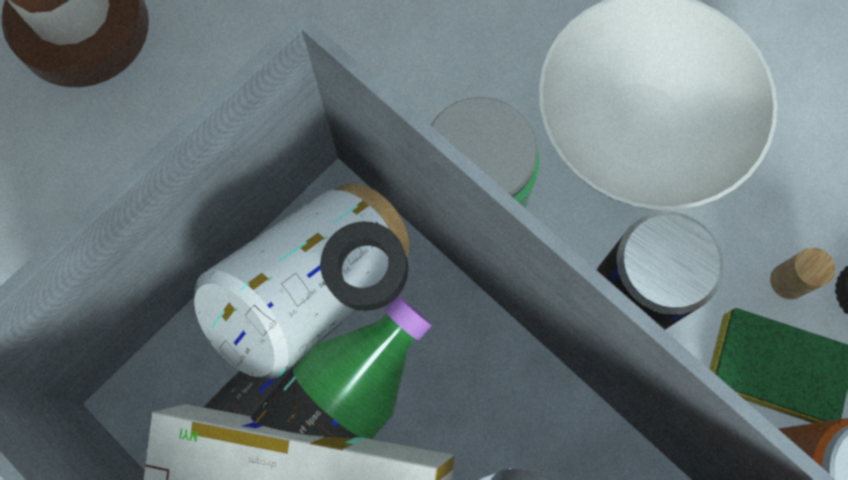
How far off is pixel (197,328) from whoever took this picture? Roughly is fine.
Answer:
around 69 centimeters
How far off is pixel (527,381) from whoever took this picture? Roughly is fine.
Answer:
around 68 centimeters
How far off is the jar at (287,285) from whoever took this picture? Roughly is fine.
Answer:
around 54 centimeters
